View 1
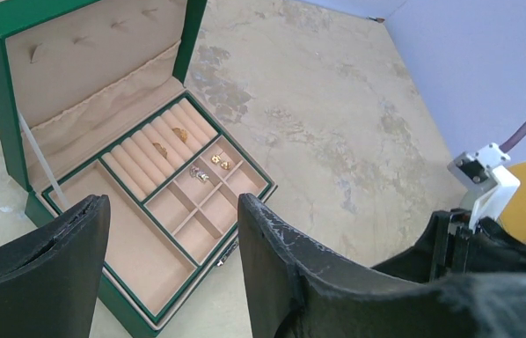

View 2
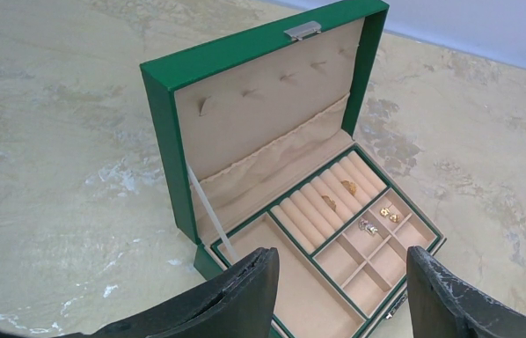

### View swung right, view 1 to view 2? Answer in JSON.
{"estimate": "no"}

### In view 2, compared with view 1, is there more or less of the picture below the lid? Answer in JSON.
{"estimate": "less"}

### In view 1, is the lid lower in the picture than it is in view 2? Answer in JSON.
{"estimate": "no"}

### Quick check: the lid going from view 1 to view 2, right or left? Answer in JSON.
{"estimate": "right"}

